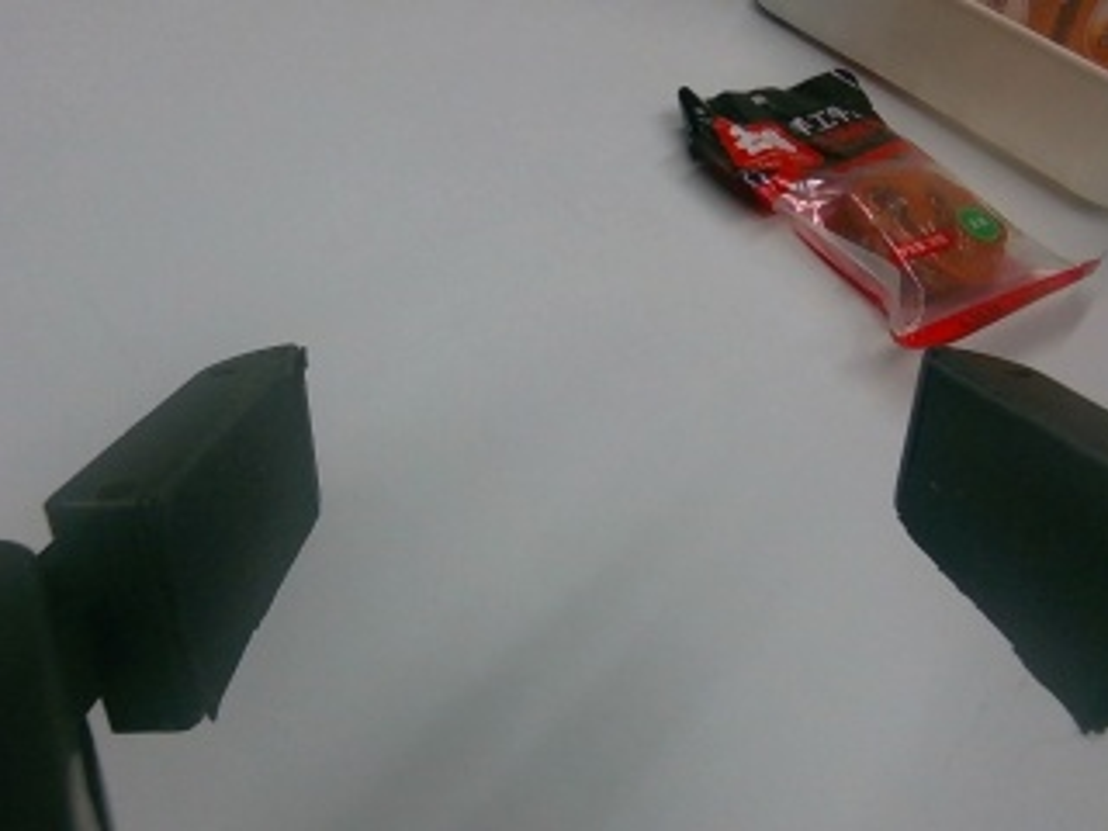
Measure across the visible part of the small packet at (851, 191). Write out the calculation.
Physical size ≈ 14.5 cm
Opposite edges: (725, 95), (1009, 311)
Size in the image = √((1009 - 725)² + (311 - 95)²) = 357 px
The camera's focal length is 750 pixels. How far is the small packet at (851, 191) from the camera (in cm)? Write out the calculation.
Depth = focal length × physical size / size in the image = 750 × 14.5 / 357 = 30.5 cm
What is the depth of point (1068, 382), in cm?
26.7
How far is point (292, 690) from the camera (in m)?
0.17
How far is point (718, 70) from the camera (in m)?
0.35
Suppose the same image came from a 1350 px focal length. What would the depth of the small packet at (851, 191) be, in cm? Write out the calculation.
Depth = focal length × physical size / size in the image = 1350 × 14.5 / 357 = 54.8 cm
